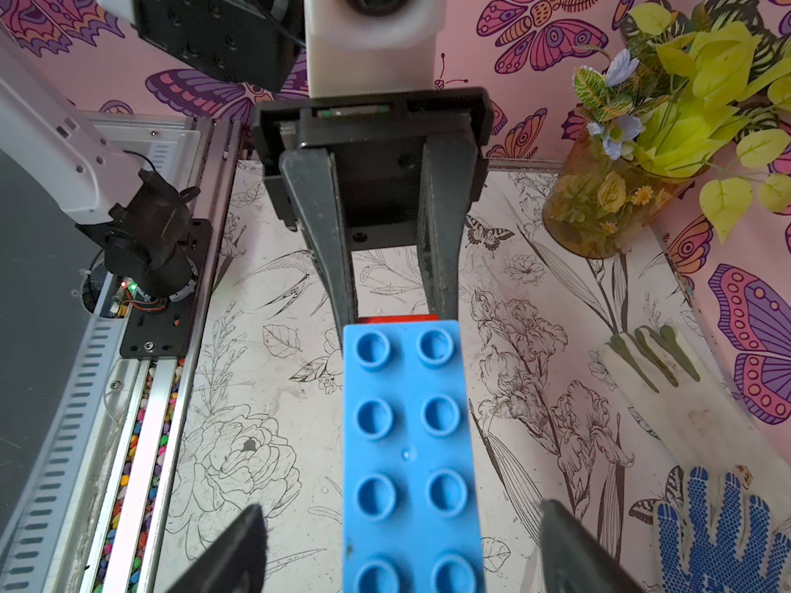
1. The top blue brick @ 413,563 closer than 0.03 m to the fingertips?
Yep
